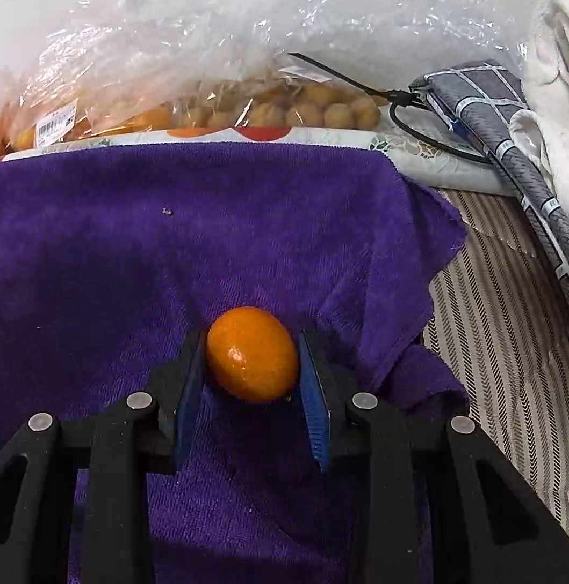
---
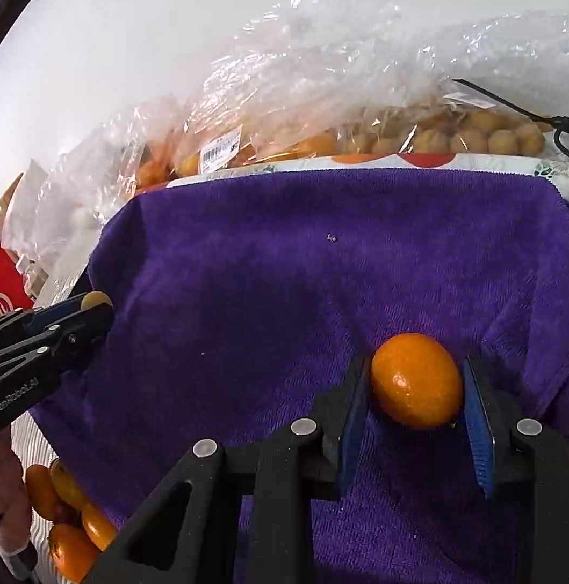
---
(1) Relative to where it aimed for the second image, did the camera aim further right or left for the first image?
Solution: right
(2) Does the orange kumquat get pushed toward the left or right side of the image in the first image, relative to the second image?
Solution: left
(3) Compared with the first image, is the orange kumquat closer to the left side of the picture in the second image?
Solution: no
